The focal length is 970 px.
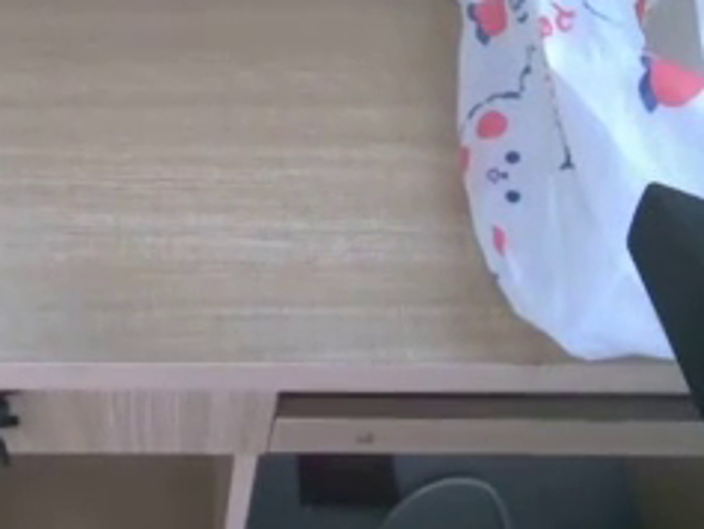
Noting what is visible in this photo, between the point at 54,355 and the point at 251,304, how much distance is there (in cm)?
8.6

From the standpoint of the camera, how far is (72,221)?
427mm

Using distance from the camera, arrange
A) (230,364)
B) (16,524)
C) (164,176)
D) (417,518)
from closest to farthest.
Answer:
(230,364) → (164,176) → (16,524) → (417,518)

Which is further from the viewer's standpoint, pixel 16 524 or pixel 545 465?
pixel 545 465

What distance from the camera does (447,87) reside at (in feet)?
1.681

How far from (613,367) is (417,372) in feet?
0.263

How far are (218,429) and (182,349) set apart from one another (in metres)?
0.099

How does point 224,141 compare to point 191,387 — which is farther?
point 224,141

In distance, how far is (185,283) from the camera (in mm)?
419

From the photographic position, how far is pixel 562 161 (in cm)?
40.6

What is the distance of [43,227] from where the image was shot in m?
0.422

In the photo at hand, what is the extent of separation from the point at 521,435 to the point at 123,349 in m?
0.223

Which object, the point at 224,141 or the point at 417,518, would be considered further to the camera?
the point at 417,518

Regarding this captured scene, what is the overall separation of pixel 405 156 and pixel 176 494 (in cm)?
53.0

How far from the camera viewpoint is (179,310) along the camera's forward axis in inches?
16.17

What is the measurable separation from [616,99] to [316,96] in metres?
0.173

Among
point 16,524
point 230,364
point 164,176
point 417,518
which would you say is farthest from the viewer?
point 417,518

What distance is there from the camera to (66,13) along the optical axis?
50.1cm

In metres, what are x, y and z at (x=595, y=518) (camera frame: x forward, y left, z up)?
(1.076, -0.243, -0.263)

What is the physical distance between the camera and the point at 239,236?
438 millimetres

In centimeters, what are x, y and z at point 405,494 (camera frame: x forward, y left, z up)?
(105.2, -5.1, -24.2)

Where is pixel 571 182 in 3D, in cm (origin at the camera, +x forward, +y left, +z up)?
(40.0, -8.2, 3.1)

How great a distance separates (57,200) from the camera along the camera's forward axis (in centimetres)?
43.2
